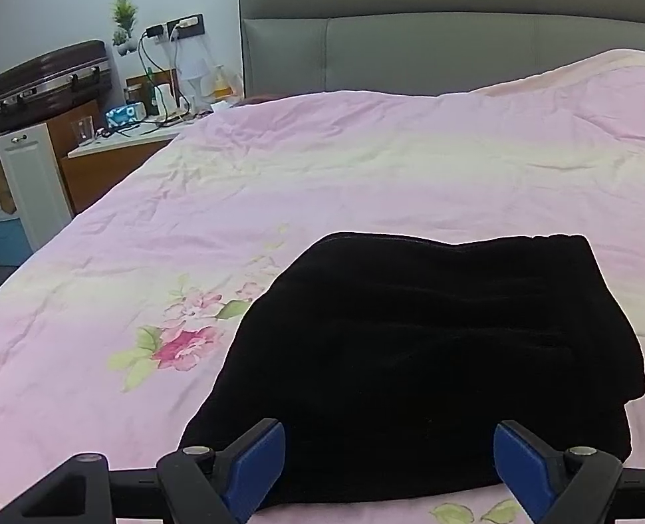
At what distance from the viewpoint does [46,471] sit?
1.166ft

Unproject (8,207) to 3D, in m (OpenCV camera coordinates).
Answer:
(-1.587, -0.306, 2.101)

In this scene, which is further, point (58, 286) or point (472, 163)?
point (472, 163)

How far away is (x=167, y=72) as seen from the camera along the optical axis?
6.042ft

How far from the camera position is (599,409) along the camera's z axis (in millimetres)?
288

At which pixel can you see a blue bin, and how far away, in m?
(4,232), 2.203 m

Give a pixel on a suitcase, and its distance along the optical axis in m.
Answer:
[48,79], 1.635 m

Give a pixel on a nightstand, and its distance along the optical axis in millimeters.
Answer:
(121, 145), 1602 millimeters

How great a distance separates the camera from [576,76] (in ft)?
3.566

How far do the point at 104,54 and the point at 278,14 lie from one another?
92.2 cm

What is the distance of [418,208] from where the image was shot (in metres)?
0.698

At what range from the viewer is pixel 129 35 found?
1.851 meters

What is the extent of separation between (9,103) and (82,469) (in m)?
2.218

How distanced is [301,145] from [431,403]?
0.768 metres

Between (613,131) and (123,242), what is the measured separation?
38.32 inches

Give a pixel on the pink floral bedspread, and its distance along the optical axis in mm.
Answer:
[453, 179], 771 mm

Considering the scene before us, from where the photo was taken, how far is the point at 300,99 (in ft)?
3.724

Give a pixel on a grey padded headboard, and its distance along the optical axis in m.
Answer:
[520,26], 1.218 m

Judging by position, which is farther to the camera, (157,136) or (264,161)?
(157,136)

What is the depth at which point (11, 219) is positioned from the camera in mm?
2097

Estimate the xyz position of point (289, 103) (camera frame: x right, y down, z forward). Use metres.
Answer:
(-0.085, -0.380, 1.131)

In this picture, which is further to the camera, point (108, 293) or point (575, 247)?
point (108, 293)
